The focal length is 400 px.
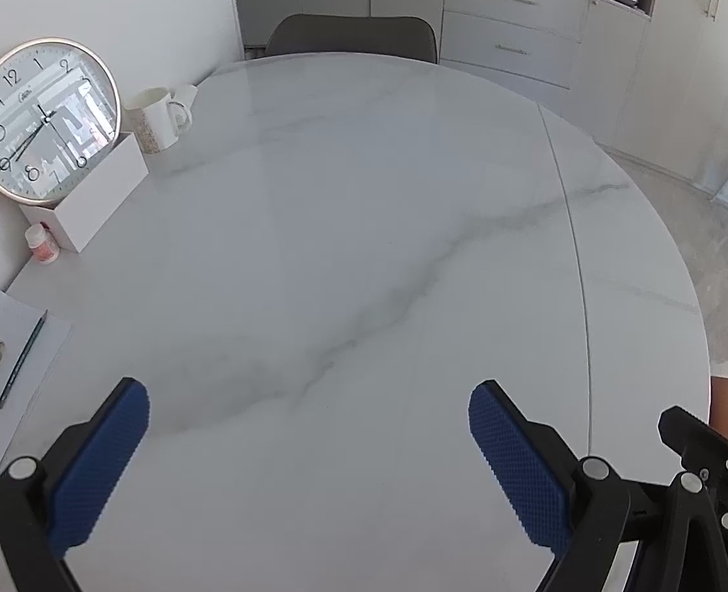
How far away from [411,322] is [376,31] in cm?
81.1

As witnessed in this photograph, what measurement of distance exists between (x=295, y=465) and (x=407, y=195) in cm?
39.1

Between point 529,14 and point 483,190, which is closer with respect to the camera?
point 483,190

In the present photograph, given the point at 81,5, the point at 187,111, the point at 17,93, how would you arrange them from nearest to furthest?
the point at 17,93
the point at 81,5
the point at 187,111

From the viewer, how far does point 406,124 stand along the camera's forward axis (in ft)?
2.240

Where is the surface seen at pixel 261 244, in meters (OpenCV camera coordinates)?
(-0.130, -0.066, 0.489)

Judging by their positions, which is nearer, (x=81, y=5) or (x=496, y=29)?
(x=81, y=5)

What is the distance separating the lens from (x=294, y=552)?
286 mm

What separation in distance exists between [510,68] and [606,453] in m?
2.098

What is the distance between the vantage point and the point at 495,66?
1825 mm

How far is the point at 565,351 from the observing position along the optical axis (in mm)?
414

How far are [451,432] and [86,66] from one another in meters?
0.697

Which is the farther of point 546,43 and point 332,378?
point 546,43

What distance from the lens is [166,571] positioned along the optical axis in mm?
258

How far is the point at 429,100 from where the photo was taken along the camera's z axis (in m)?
0.751

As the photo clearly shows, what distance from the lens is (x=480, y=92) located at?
0.794 m

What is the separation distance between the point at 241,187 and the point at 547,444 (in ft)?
1.829

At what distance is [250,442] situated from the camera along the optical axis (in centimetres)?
34.3

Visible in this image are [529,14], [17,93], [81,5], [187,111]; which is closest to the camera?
[17,93]

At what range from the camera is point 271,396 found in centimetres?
37.2

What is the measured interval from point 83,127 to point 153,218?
19.3 cm

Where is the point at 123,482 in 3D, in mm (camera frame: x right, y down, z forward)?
(-224, 186, 301)

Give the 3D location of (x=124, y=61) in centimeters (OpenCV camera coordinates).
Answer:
(-44.3, -45.3, 55.9)
